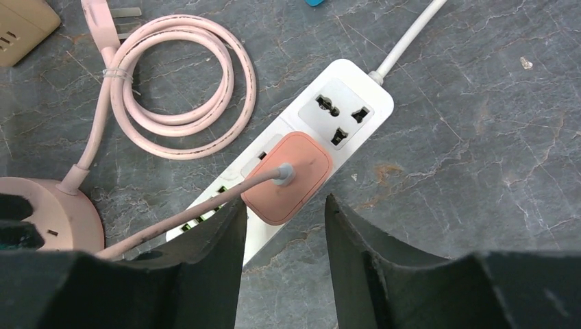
(1) If this image were split down the middle into two tiles, which tile would hold the beige adapter located at (x=29, y=18), right or left?
Solution: Left.
(2) Seen from the camera, to align the gripper with the beige adapter located at (x=29, y=18), should I move the gripper left or right?
Solution: Left.
